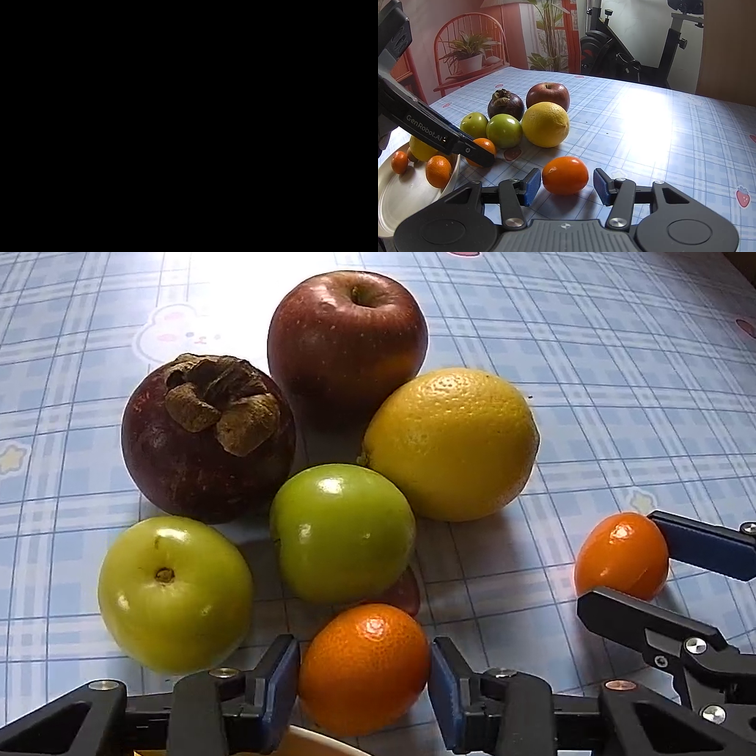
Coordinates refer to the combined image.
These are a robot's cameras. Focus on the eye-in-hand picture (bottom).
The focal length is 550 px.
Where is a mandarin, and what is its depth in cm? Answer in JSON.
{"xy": [365, 668], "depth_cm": 13.6}
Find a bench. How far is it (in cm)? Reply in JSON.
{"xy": [5, 315], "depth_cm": 24.2}
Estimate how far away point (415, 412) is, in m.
0.178
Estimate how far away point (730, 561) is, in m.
0.181
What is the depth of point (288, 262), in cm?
29.1
